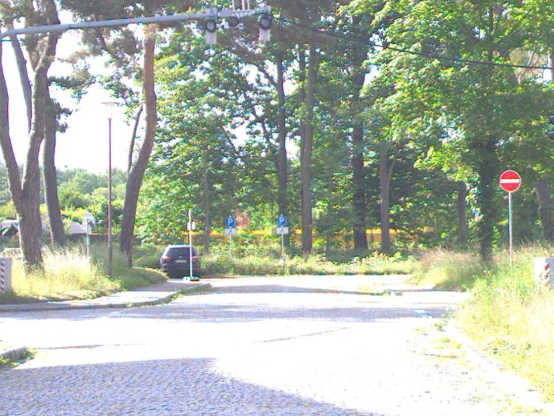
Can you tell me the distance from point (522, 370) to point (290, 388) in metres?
4.33

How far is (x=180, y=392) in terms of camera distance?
2208 cm

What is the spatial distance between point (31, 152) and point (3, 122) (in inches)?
267

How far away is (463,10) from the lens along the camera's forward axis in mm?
68273

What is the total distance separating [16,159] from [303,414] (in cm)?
3702

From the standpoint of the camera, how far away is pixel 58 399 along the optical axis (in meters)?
22.0

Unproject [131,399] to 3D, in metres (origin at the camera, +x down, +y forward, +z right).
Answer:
(1.78, 21.48, -1.36)

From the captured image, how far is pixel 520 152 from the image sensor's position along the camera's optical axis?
63.6m

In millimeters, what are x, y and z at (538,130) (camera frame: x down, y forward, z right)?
(-2384, 70804, 8113)

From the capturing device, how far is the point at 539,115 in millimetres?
64920

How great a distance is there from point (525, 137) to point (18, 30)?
58.8 feet

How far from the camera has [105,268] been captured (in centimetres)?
6223

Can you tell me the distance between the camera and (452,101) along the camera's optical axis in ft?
231

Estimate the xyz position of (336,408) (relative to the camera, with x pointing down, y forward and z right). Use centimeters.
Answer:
(176, 2031, 52)

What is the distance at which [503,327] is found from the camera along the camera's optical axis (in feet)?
105

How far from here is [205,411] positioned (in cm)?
1961
